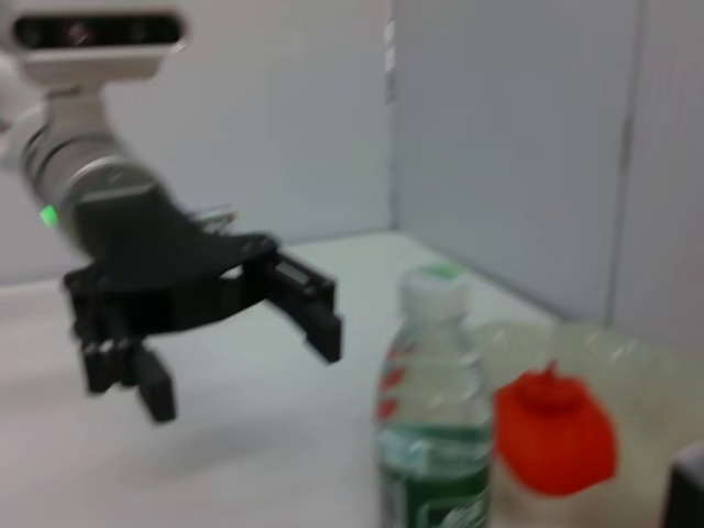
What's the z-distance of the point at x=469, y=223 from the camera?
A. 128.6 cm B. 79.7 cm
B.
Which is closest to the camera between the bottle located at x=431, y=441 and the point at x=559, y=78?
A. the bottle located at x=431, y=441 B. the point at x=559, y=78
A.
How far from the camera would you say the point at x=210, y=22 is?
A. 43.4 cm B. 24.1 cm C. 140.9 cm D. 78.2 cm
D.
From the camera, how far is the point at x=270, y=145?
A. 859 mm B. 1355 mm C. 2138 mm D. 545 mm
A.
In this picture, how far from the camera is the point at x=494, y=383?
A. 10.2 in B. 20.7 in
B.
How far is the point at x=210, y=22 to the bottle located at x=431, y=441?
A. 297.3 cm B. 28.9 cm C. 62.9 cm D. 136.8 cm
C.
